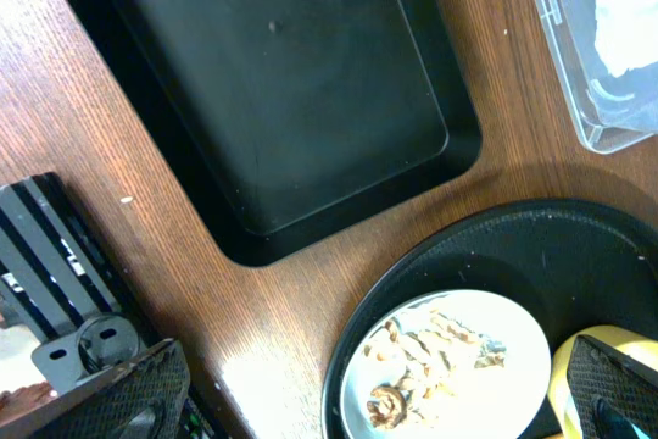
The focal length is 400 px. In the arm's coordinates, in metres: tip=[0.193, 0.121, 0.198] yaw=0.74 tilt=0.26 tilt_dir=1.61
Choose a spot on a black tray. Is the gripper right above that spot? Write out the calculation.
Black tray: at (297, 95)
Going straight down, the gripper lands at: (331, 194)
Error right in the image ≈ -0.021 m
Error up in the image ≈ 0.071 m
Image right, in the arm's axes = (cos(yaw), sin(yaw)) = (cos(0.74), sin(0.74)) = (0.738, 0.674)
Image up, in the arm's axes = (-sin(yaw), cos(yaw)) = (-0.674, 0.738)
Move = error right × image right + error up × image up = -0.021 × (0.738, 0.674) + 0.071 × (-0.674, 0.738) = (-0.063, 0.038) m
Target = tip + move = (0.193, 0.121) + (-0.063, 0.038) = (0.130, 0.159) m
Distance to move = √((-0.063)² + 0.038²) = 0.074 m
Lined up (within 0.02 m)? 0.074 ≥ 0.02, so no
